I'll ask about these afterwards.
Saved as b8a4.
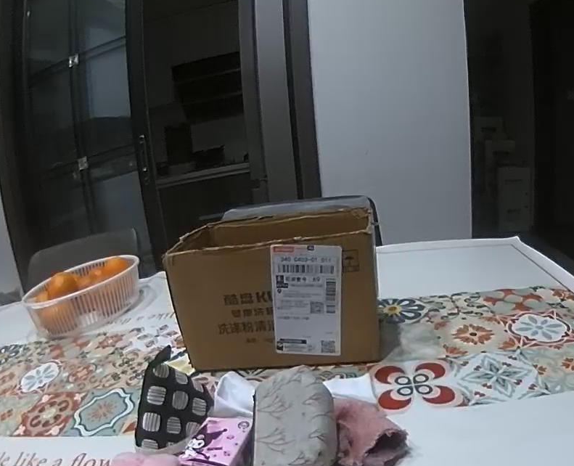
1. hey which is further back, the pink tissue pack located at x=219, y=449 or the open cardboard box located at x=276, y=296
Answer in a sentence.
I'd go with the open cardboard box.
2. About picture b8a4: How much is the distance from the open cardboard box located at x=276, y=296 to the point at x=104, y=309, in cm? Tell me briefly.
About 42.9 cm, straight-line.
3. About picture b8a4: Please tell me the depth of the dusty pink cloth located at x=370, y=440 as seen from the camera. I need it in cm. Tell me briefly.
About 31.4 cm.
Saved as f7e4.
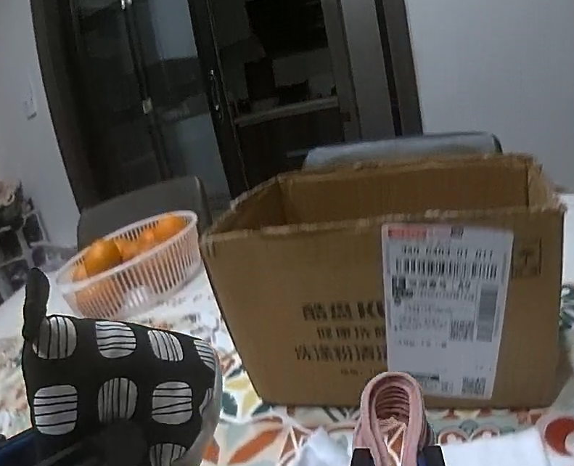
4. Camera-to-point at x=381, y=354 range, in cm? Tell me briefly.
Around 28.0 cm.
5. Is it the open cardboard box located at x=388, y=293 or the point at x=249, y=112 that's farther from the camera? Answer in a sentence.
The point at x=249, y=112, it's more distant.
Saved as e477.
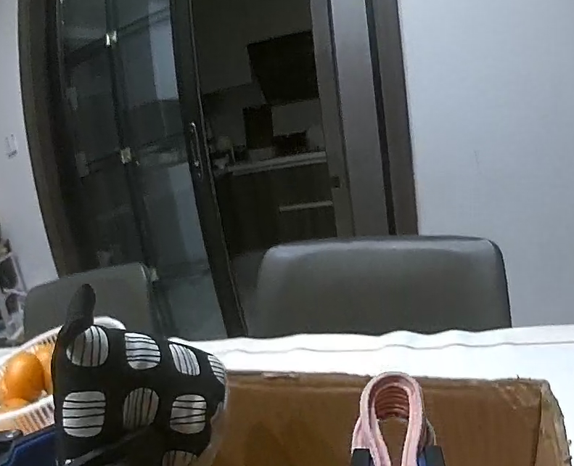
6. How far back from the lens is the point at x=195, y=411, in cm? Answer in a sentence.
Its depth is about 17.5 cm.
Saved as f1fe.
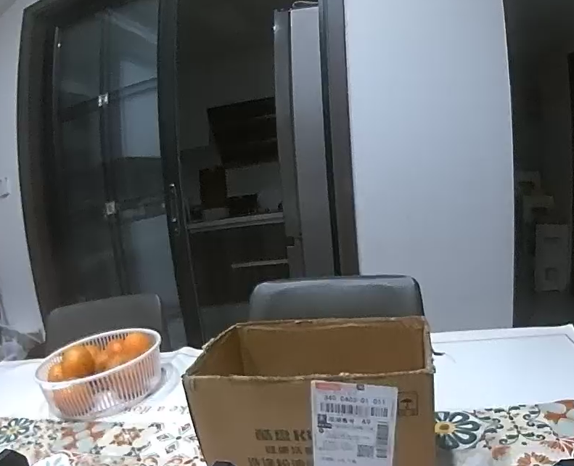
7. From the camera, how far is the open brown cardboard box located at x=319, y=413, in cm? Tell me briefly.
Depth: 35.6 cm.
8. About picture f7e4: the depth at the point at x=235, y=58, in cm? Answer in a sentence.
I'd say 363.1 cm.
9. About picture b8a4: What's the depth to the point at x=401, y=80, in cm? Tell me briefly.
About 158.3 cm from the camera.
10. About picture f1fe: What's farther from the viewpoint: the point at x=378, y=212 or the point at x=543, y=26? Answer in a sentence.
That's the point at x=543, y=26.
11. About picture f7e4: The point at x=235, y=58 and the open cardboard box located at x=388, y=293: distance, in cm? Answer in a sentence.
They're about 374.4 cm apart.
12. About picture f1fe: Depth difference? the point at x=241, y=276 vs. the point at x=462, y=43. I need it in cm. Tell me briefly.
224.7 cm.
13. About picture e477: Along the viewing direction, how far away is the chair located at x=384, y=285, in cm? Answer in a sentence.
Its depth is about 58.9 cm.
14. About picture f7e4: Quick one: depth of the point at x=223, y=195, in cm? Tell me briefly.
188.5 cm, roughly.
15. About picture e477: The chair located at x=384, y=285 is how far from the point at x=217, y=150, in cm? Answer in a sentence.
They're about 322.6 cm apart.
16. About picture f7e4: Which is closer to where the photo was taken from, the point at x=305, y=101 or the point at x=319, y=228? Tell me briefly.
Going with the point at x=319, y=228.
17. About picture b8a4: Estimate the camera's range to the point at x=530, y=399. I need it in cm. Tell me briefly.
Roughly 35.2 cm.
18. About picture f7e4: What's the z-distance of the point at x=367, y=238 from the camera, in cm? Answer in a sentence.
Its depth is about 25.0 cm.
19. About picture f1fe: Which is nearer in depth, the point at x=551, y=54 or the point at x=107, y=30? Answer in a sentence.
It looks like the point at x=107, y=30 is nearer.
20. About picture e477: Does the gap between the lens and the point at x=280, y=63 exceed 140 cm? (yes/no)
yes
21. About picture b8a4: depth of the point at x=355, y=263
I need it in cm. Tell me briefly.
About 44.3 cm.
